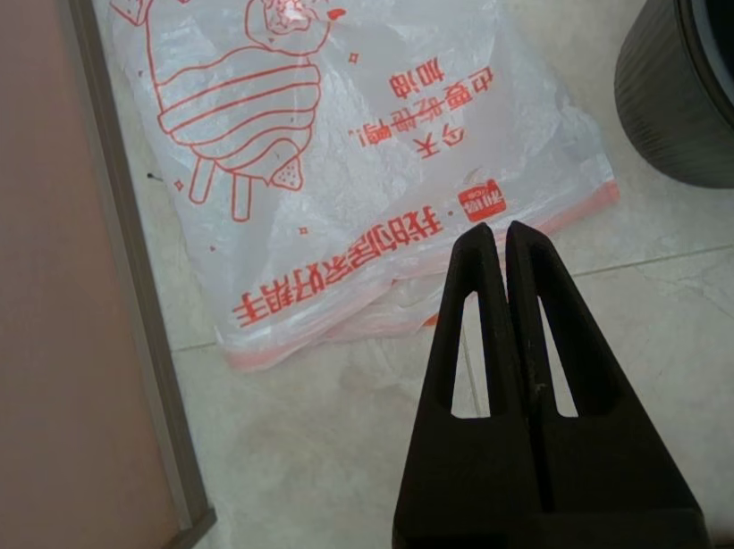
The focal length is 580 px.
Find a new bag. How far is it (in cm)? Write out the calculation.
Location: (324, 163)
Endpoints: (153, 172), (515, 29)
Span in the image = √((515 − 153)² + (172 − 29)²) = 389 px
Actual span ≈ 33.4 cm
Distance from the camera = focal length × actual span ÷ span in the image = 580 × 33.4 ÷ 389 = 49.8 cm
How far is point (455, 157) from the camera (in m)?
0.523
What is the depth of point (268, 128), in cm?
50.4
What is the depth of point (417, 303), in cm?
57.1
